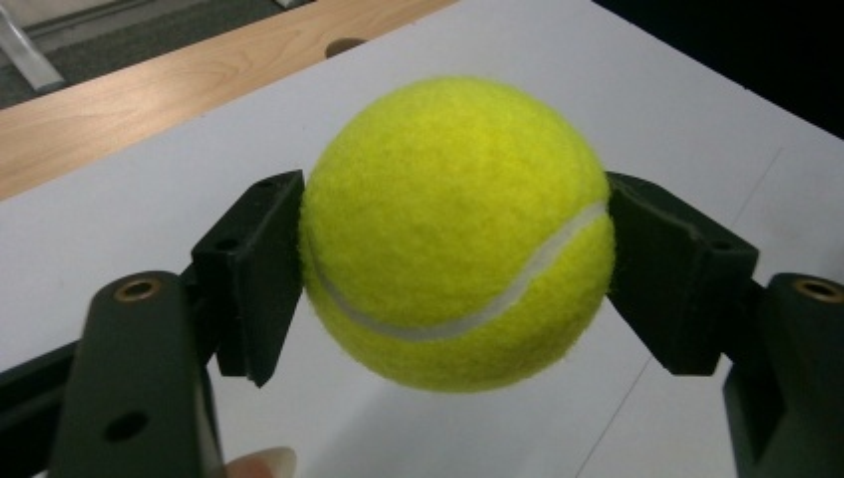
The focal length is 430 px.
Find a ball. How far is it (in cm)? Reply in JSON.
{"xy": [458, 234], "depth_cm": 6.1}
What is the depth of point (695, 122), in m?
0.362
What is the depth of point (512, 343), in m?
0.067
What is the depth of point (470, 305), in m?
0.063
